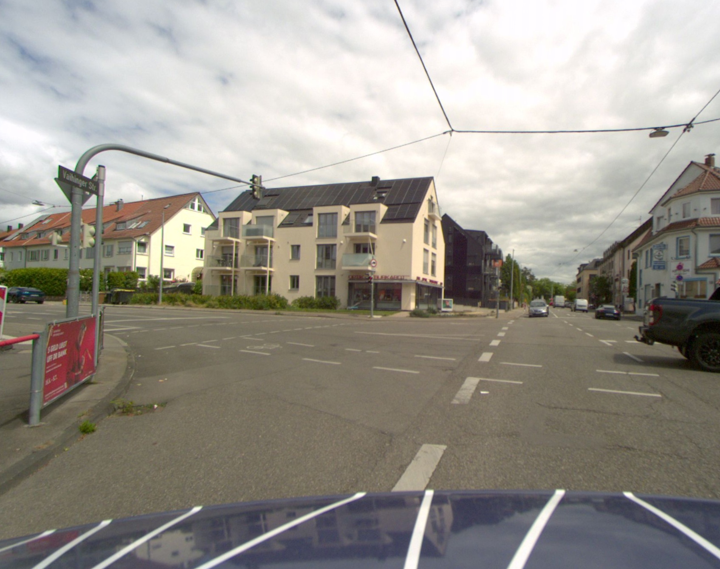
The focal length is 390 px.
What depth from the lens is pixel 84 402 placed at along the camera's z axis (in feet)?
20.2

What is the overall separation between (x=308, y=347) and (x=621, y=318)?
815 cm

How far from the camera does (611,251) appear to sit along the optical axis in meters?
65.8

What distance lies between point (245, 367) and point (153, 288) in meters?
39.4

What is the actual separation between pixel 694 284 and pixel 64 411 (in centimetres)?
3582

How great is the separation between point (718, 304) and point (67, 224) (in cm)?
1490

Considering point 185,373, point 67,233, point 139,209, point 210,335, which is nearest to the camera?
point 185,373

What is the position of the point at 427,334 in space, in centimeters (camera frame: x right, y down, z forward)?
(271, 197, 1491)

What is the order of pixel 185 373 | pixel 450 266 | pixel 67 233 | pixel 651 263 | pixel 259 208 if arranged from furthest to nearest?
pixel 450 266
pixel 259 208
pixel 651 263
pixel 67 233
pixel 185 373

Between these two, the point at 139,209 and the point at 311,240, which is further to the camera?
the point at 139,209

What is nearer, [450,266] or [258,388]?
[258,388]

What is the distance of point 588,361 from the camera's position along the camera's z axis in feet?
27.7

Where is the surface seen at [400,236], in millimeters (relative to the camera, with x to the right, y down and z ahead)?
(3570, -3913, 32081)

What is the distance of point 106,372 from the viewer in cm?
819

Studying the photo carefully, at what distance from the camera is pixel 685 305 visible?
6572 millimetres

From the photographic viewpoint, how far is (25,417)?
15.2 ft

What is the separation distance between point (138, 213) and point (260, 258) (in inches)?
951

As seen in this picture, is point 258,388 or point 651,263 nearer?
point 258,388

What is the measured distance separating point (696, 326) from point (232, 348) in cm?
1109

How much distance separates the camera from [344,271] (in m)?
34.3

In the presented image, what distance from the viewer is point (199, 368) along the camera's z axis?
8.75m

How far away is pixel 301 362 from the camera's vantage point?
9348 mm

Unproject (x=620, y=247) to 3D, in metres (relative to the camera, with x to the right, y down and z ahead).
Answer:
(40.17, -5.73, 53.63)
